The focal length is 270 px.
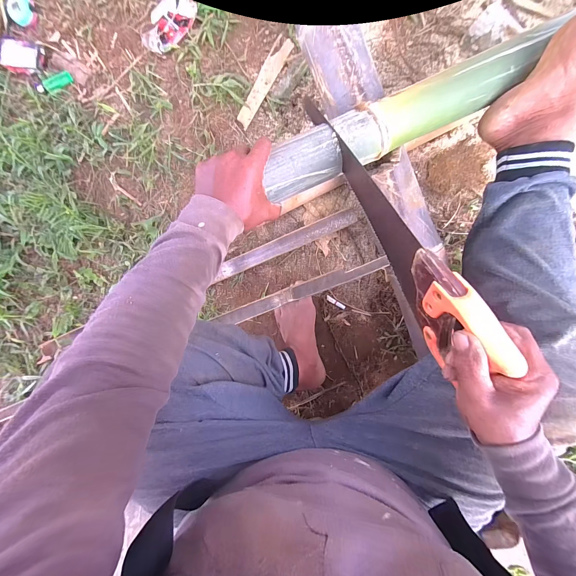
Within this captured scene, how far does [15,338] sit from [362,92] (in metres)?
0.986

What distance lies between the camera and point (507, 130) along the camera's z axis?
392mm

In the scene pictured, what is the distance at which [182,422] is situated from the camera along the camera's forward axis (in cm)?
31.5

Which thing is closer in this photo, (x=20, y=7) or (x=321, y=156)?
(x=321, y=156)

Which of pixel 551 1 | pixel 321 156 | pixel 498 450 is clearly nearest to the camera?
pixel 498 450

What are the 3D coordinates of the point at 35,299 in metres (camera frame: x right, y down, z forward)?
(-0.644, 0.029, 0.691)

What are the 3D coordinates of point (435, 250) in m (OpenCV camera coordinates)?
(0.240, -0.061, 0.442)

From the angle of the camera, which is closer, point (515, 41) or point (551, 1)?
point (515, 41)

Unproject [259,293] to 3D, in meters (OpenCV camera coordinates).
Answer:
(-0.066, 0.012, 0.623)

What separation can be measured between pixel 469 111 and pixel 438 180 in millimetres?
166

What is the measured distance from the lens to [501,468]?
0.832 ft

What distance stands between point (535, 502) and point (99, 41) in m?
1.140

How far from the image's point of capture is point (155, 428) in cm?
29.8

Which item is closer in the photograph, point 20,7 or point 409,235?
point 409,235

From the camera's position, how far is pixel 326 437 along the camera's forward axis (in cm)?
37.6

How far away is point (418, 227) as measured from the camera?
1.422 ft

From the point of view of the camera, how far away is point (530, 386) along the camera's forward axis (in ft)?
0.750

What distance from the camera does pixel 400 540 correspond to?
8.38 inches

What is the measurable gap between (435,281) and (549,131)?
0.984 feet

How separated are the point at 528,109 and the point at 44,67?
103.2 cm

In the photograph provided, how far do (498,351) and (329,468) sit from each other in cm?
20.6

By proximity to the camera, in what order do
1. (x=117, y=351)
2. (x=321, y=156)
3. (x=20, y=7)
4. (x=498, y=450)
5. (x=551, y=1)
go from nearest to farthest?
(x=117, y=351) < (x=498, y=450) < (x=321, y=156) < (x=551, y=1) < (x=20, y=7)

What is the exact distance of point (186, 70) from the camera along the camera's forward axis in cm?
62.3
